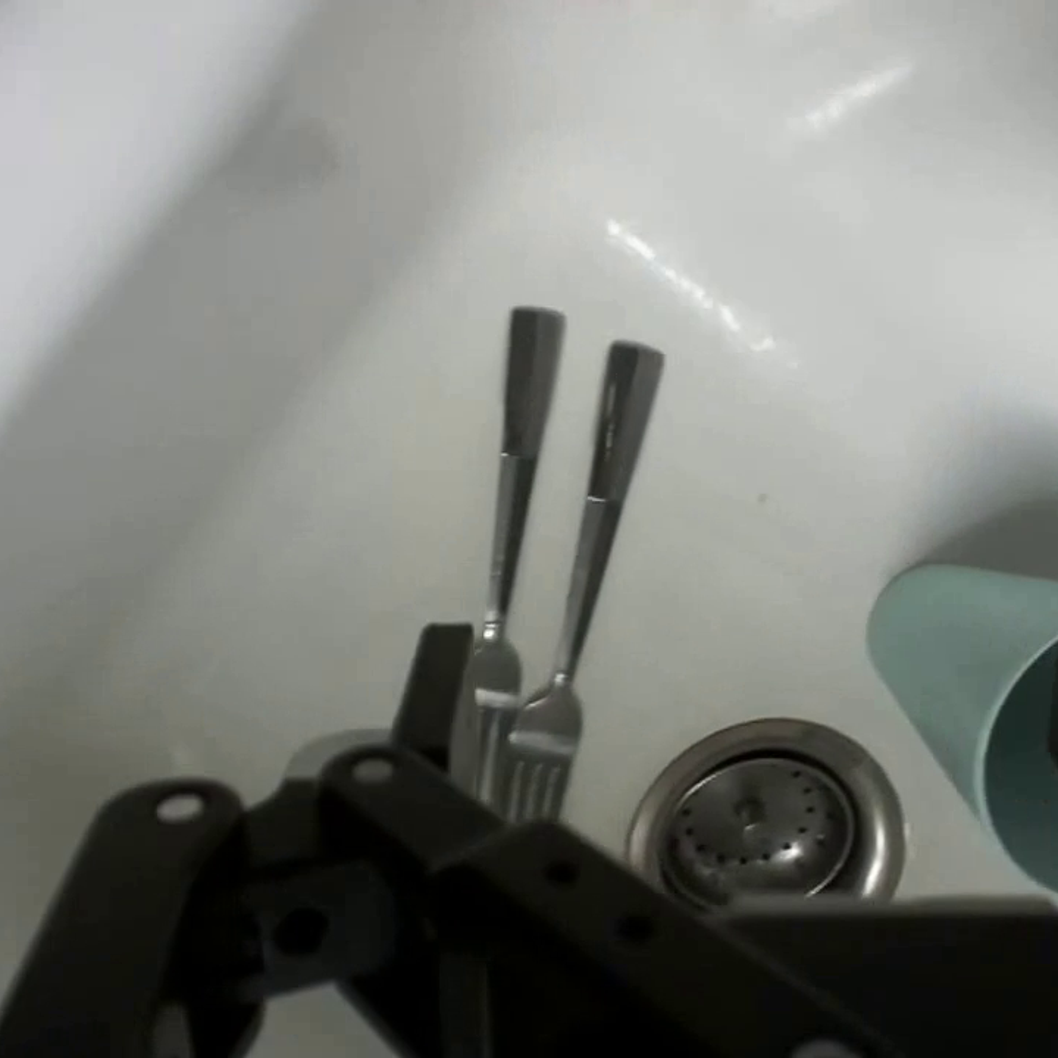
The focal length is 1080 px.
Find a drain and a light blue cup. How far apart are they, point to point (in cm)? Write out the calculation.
Drain: at (769, 817), depth ≈ 43.8 cm
Light blue cup: at (964, 622), depth ≈ 35.4 cm
Difference across the image ≈ 9.9 cm
Depth difference = 43.8 − 35.4 = 8.4 cm
Total distance = √(difference across the image² + depth difference²) = √(9.9² + 8.4²) = 13.0 cm
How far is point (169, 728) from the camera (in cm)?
39.0
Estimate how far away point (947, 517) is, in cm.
41.4
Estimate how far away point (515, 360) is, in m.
0.392
